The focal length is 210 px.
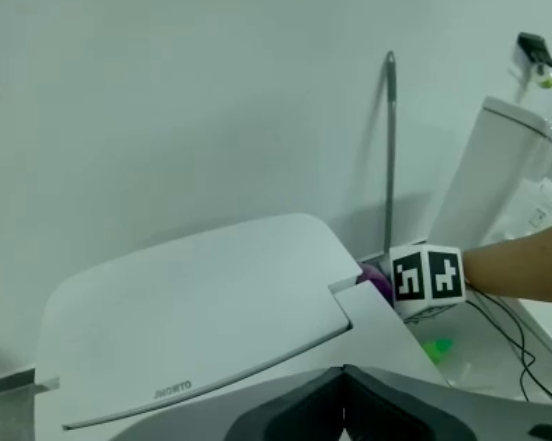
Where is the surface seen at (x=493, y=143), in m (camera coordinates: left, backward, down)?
(-0.365, -0.250, -0.162)

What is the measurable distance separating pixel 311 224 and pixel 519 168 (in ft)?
1.22

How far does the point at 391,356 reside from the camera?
0.476 feet

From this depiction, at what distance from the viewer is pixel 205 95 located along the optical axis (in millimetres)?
376

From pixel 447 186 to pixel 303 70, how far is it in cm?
71.7

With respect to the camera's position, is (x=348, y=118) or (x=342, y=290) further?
(x=348, y=118)

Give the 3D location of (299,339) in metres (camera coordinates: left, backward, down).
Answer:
(-0.017, -0.171, 0.106)

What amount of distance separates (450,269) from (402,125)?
1.606ft

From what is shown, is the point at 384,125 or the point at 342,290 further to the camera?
the point at 384,125

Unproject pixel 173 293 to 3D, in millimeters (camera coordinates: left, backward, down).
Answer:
(112, -218, 72)

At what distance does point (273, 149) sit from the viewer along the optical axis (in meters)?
0.47

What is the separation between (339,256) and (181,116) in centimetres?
36.6

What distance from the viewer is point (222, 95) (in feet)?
1.26

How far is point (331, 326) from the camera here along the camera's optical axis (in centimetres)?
17.8

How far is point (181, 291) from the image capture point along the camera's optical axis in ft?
0.72

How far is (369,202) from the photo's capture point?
63.1 centimetres

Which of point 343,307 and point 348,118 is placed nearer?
point 343,307

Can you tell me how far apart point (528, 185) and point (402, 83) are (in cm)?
38.1

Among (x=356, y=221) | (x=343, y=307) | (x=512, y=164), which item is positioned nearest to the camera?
(x=343, y=307)

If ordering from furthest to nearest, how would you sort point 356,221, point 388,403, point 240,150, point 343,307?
1. point 356,221
2. point 240,150
3. point 343,307
4. point 388,403

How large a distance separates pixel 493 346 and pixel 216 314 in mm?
567

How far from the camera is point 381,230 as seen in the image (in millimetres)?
724

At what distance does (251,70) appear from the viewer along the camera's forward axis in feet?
1.22
